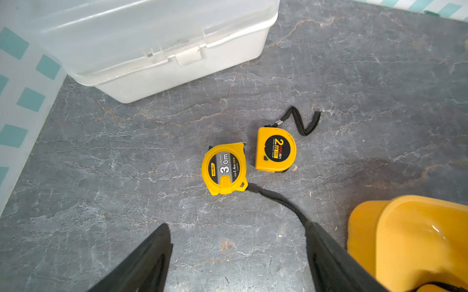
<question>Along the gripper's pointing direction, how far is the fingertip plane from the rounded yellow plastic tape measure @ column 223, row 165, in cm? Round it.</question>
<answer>11</answer>
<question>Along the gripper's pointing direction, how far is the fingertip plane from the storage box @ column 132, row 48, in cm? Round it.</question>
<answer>14</answer>
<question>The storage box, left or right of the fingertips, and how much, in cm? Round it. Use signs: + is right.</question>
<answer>-11</answer>
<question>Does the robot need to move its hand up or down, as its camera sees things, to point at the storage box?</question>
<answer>up</answer>
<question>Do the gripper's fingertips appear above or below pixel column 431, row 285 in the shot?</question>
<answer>above</answer>
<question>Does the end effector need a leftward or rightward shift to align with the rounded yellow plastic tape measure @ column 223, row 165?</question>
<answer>left</answer>
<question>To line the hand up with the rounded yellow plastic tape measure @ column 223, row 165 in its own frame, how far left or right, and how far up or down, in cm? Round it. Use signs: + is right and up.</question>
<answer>-2, -3</answer>
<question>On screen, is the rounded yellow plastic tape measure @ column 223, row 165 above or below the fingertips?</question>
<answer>above</answer>
